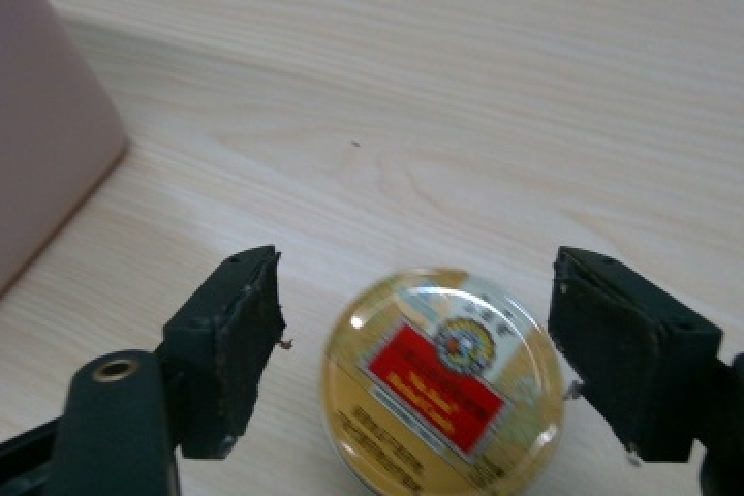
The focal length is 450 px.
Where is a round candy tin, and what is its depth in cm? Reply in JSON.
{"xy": [441, 377], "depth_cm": 12.8}
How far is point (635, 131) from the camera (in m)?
0.209
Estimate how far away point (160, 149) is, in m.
0.207
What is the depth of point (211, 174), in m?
0.198
